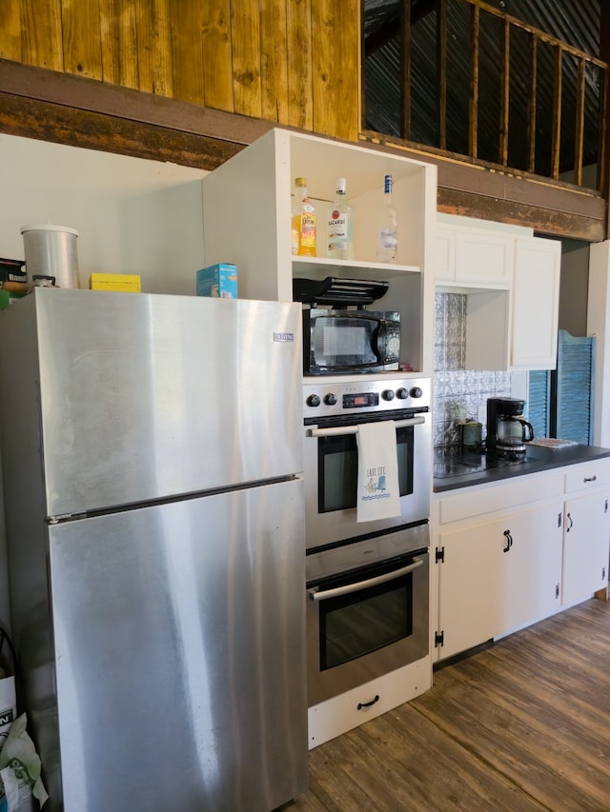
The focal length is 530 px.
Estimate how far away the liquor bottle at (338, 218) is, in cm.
200.8
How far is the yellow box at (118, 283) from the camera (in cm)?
148.2
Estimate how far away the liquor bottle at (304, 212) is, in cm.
192.4
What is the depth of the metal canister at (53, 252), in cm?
144.0
